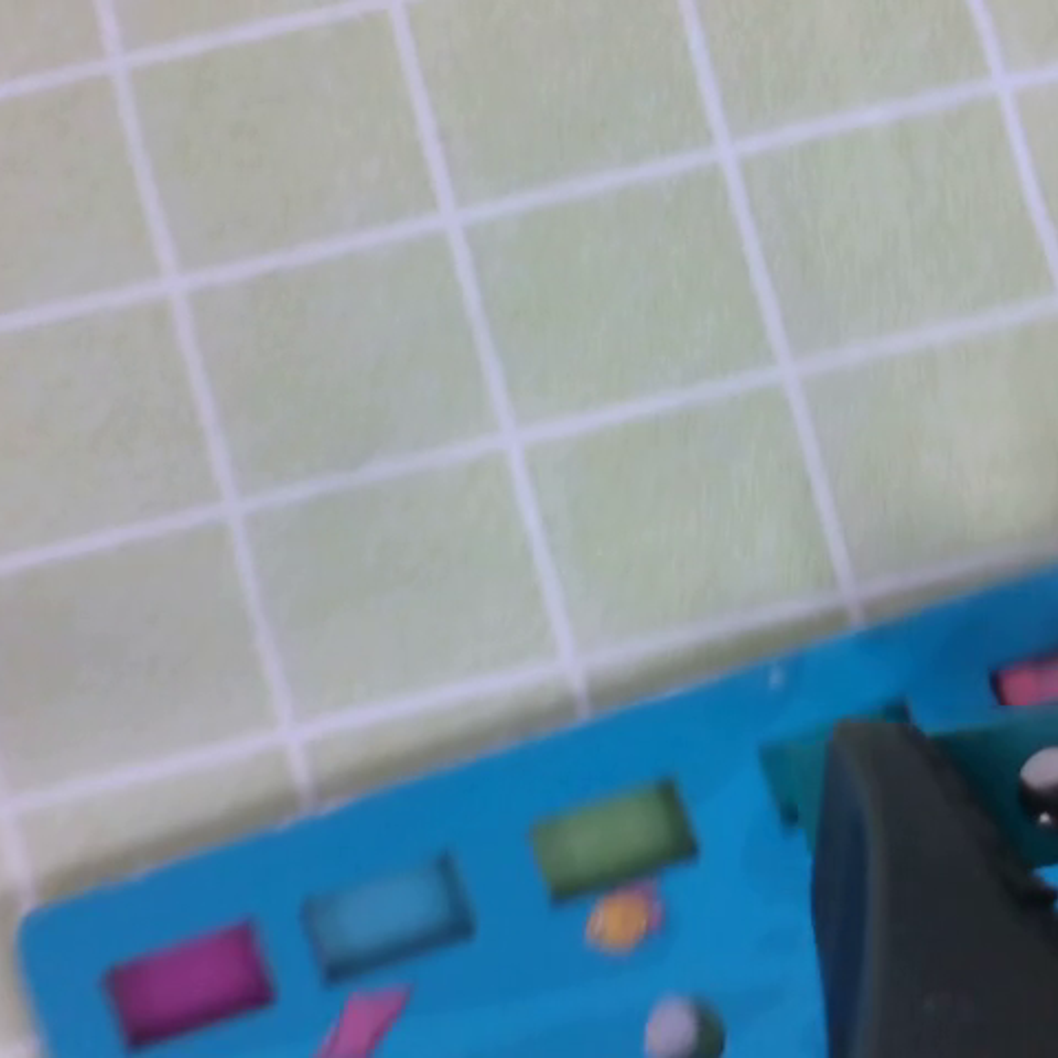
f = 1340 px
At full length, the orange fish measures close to 1.3 cm.
